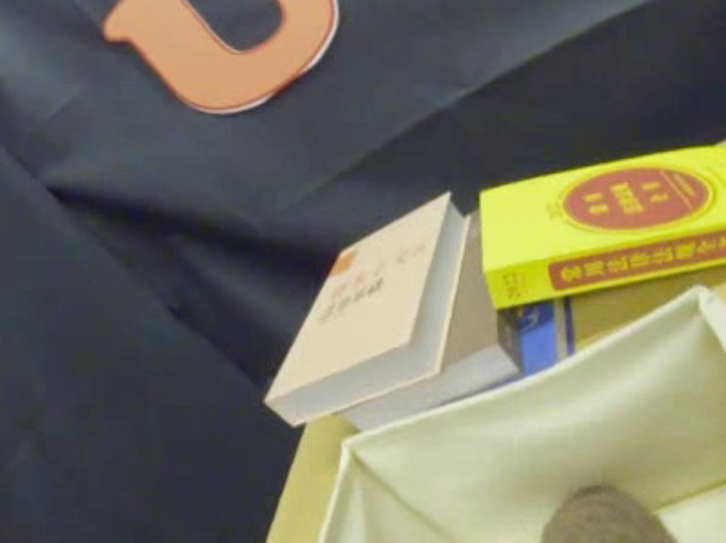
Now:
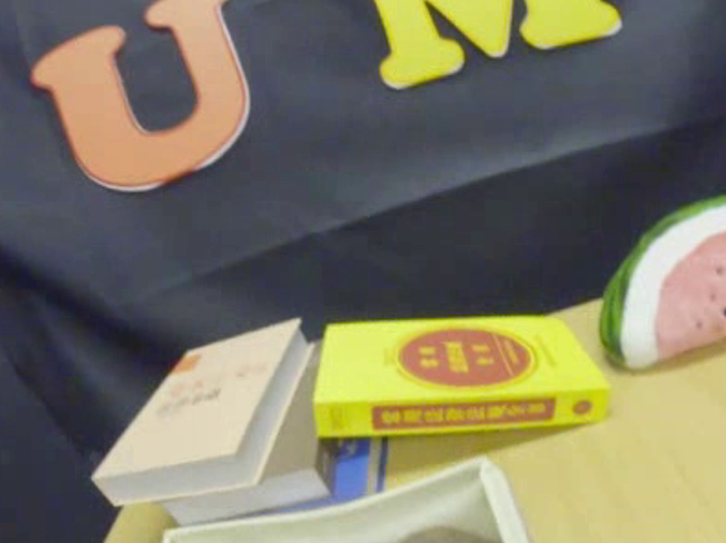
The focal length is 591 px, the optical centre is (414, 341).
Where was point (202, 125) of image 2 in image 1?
[295, 30]
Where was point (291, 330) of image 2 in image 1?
[443, 204]
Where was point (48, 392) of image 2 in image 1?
[209, 326]
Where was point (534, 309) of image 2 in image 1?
[697, 142]
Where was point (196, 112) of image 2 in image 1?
[285, 20]
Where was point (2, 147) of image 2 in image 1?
[98, 106]
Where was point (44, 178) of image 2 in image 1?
[150, 122]
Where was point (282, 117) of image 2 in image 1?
[375, 4]
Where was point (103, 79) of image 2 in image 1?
[178, 15]
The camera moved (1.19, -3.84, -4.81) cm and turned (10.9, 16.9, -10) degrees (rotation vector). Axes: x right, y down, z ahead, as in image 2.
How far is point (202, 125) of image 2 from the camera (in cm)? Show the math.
Match in image 1: (295, 30)
Lens distortion: too large to triangulate
Depth ~ 74.8 cm
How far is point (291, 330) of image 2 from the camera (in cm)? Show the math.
Match in image 1: (443, 204)
Lens distortion: too large to triangulate
Depth ~ 68.6 cm
